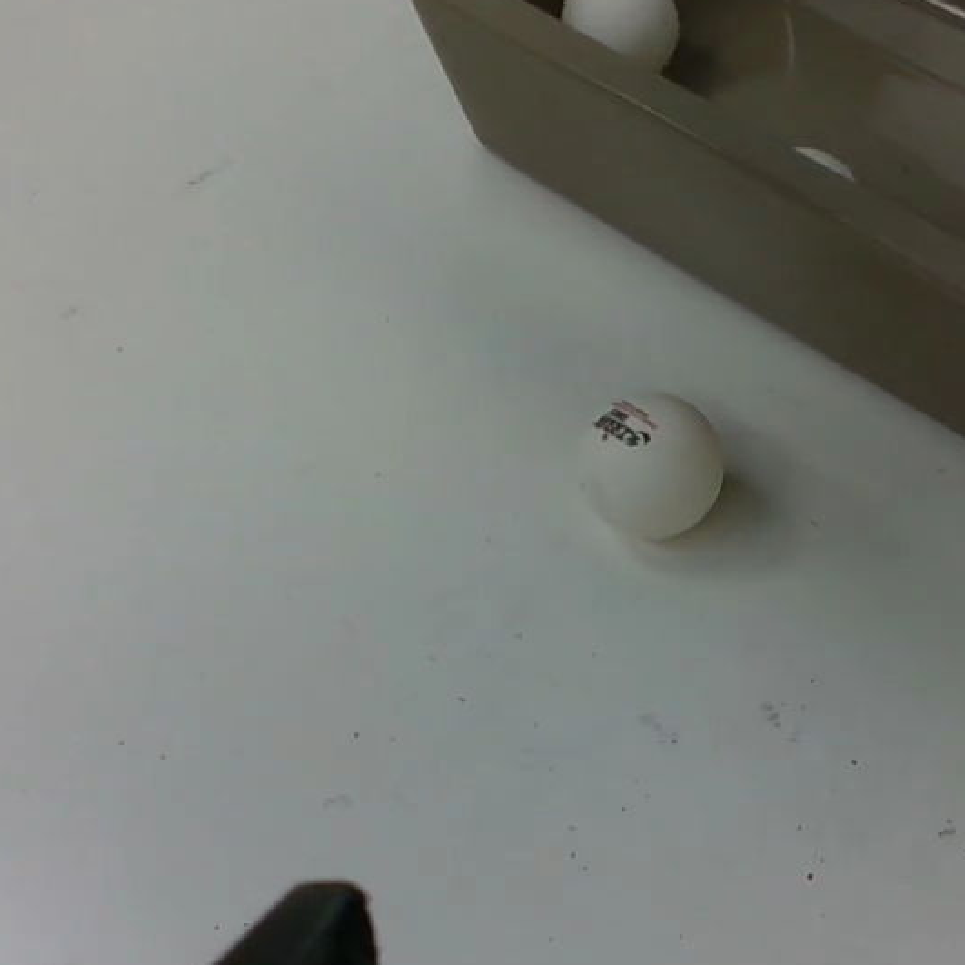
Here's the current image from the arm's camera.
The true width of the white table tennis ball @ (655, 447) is four centimetres.
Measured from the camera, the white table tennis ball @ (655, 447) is forty-three centimetres away.
